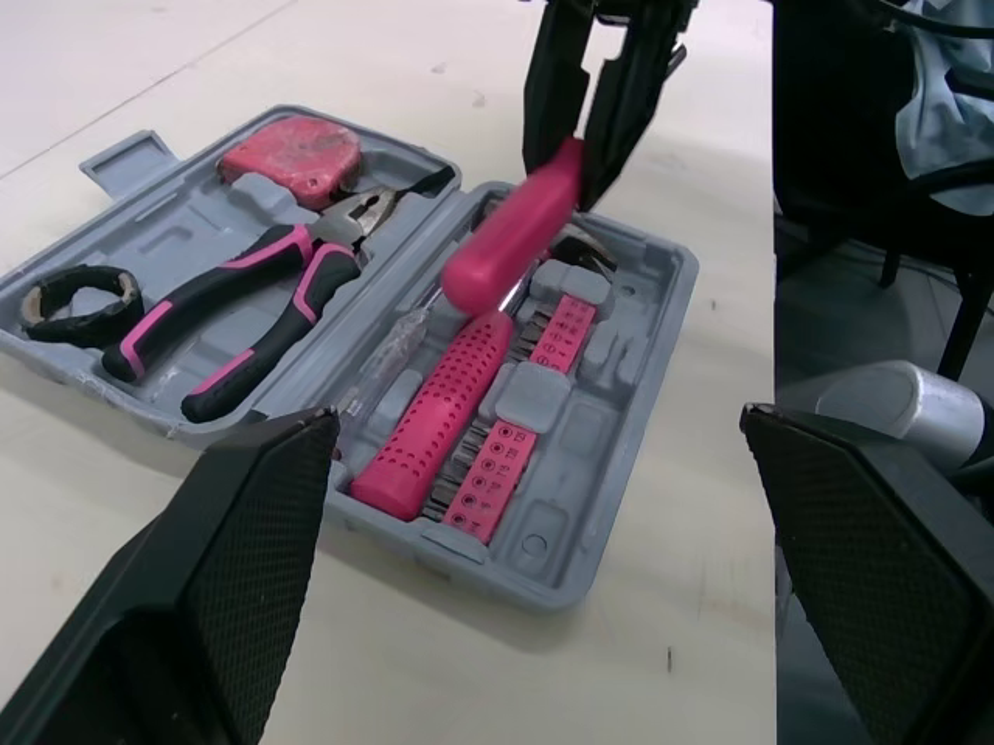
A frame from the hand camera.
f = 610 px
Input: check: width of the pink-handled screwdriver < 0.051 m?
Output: yep
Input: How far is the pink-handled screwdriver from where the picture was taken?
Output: 0.191 m
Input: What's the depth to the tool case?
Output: 0.197 m
